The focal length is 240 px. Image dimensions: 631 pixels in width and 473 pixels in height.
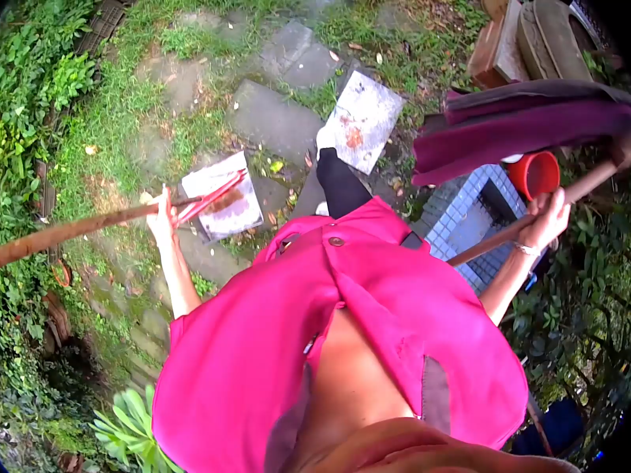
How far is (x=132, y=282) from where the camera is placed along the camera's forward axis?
1613 mm

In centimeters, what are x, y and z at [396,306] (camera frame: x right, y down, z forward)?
(7.0, 6.0, 19.3)

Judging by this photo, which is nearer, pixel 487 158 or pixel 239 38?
pixel 487 158

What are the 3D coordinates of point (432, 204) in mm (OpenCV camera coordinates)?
(627, -169, 1171)

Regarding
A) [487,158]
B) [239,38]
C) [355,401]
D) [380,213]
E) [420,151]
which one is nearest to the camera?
[355,401]

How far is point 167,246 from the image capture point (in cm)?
40.3

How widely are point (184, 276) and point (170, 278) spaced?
0.03m

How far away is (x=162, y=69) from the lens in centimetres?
104.5

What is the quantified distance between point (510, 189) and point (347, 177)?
1.01 metres

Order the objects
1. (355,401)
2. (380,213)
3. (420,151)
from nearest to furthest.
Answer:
(355,401), (420,151), (380,213)

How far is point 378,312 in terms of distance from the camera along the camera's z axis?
0.600ft

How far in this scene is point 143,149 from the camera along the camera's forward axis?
121.1 centimetres

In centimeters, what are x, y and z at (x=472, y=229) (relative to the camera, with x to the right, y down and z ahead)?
(100.1, -4.4, 130.2)

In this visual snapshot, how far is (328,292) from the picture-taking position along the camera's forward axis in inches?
7.68

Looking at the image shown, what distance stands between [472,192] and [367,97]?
72.0cm

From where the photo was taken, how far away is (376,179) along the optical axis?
1275 mm

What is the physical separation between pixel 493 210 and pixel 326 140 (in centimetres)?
117.5

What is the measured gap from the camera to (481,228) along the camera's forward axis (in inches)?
50.55

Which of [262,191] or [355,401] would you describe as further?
[262,191]

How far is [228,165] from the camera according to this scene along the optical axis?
0.92 meters

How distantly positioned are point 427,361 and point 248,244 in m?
1.33

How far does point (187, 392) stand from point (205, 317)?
8.1 cm

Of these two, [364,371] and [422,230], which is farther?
[422,230]
